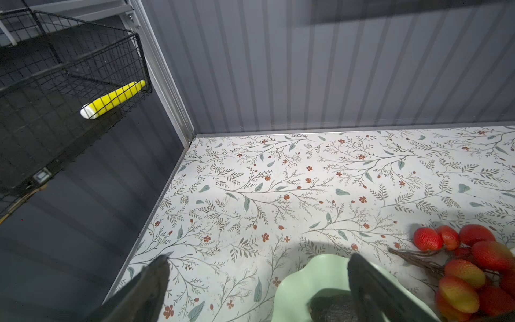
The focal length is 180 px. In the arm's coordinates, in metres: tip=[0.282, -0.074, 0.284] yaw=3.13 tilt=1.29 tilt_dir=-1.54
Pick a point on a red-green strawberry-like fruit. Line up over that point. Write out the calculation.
Red-green strawberry-like fruit: pixel (428, 240)
Spot straight below the gripper: below the picture
Error right in the picture: about 0.268 m
Error up in the picture: about 0.103 m
Picture right, in the arm's axes = (cos(yaw), sin(yaw)) = (cos(3.13), sin(3.13)) = (-1.000, 0.012)
Picture up, in the arm's axes = (-sin(yaw), cos(yaw)) = (-0.012, -1.000)
Move = error right * picture right + error up * picture up = 0.268 * (-1.000, 0.012) + 0.103 * (-0.012, -1.000) = (-0.269, -0.100) m
New position = tip + move = (0.282, -0.074) + (-0.269, -0.100) = (0.013, -0.174) m
Length of the move = sqrt((-0.269)^2 + (-0.100)^2) = 0.287 m
Lined up to begin with (within 0.02 m)? 0.287 >= 0.02, so no
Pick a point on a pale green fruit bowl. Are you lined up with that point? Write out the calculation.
Pale green fruit bowl: pixel (322, 277)
Spot straight below the gripper: below the picture
Error right in the picture: about 0.077 m
Error up in the picture: about 0.056 m
Picture right, in the arm's axes = (cos(yaw), sin(yaw)) = (cos(3.13), sin(3.13)) = (-1.000, 0.012)
Picture up, in the arm's axes = (-sin(yaw), cos(yaw)) = (-0.012, -1.000)
Move = error right * picture right + error up * picture up = 0.077 * (-1.000, 0.012) + 0.056 * (-0.012, -1.000) = (-0.078, -0.055) m
New position = tip + move = (0.282, -0.074) + (-0.078, -0.055) = (0.204, -0.129) m
Length of the move = sqrt((-0.078)^2 + (-0.055)^2) = 0.095 m
Lined up (within 0.02 m)? 0.095 >= 0.02, so no
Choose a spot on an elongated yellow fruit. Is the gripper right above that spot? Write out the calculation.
Elongated yellow fruit: pixel (110, 101)
Spot straight below the gripper: below the picture
Error right in the picture: about -0.188 m
Error up in the picture: about 0.187 m
Picture right, in the arm's axes = (cos(yaw), sin(yaw)) = (cos(3.13), sin(3.13)) = (-1.000, 0.012)
Picture up, in the arm's axes = (-sin(yaw), cos(yaw)) = (-0.012, -1.000)
Move = error right * picture right + error up * picture up = -0.188 * (-1.000, 0.012) + 0.187 * (-0.012, -1.000) = (0.186, -0.189) m
New position = tip + move = (0.282, -0.074) + (0.186, -0.189) = (0.468, -0.263) m
Length of the move = sqrt(0.186^2 + (-0.189)^2) = 0.265 m
Lined up (within 0.02 m)? 0.265 >= 0.02, so no
